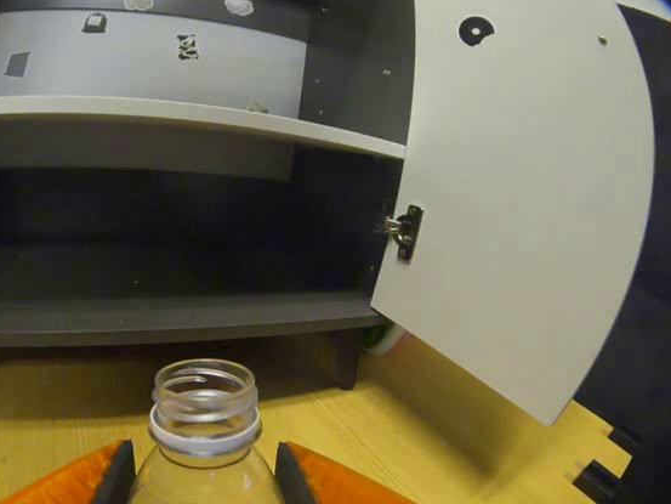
the spot at pixel [530, 207] distance from viewpoint (centimetres)	28
the spot at pixel [380, 367] observed depth (centimetres)	52
estimated depth of the spot at pixel [52, 335] (centimetres)	22
which farther the spot at pixel [211, 123] or the spot at pixel [34, 239]	spot at pixel [34, 239]
the spot at pixel [3, 226] distance from viewpoint (centimetres)	37
distance from camera to the spot at pixel [438, 177] (centimetres)	36
spatial distance the spot at pixel [380, 367] to the spot at pixel [34, 239] (centimetres)	52
the spot at pixel [211, 123] ↔ the spot at pixel [438, 177] distance (centimetres)	21
